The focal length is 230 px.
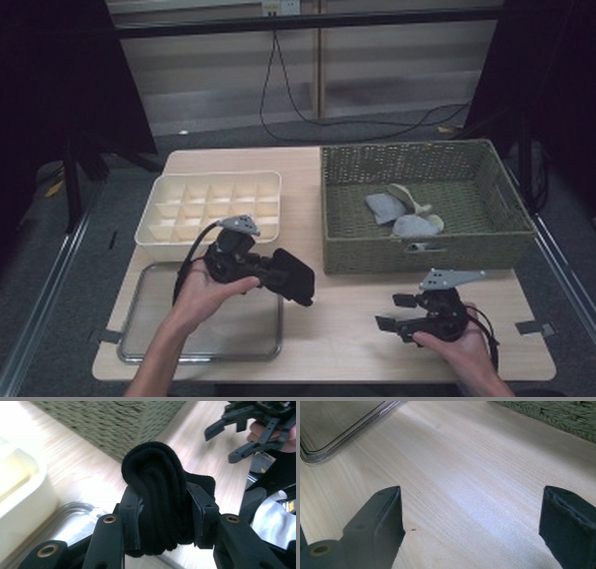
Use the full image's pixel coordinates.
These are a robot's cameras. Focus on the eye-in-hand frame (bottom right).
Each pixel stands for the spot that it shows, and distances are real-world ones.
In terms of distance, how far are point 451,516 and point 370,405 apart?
195 mm

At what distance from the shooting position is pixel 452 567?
0.459ft

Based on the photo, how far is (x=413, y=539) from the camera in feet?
0.524

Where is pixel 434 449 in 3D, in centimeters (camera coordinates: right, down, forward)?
(-1.2, -3.1, 20.3)

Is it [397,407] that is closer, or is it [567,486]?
[567,486]

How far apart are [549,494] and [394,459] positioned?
15.5 centimetres

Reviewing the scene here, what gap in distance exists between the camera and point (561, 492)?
86mm

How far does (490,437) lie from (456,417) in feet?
0.152

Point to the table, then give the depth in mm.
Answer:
(476, 466), 177 mm

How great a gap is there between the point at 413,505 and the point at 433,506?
0.017m

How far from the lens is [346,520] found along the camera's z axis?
190mm

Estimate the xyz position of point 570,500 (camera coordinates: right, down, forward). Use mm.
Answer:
(43, 5, 80)

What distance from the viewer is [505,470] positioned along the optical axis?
0.546ft

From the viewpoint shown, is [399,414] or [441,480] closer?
[441,480]

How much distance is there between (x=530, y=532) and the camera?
0.136 m

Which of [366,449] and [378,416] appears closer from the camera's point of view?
[366,449]

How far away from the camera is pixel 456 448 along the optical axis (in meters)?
0.195

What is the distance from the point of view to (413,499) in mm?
180
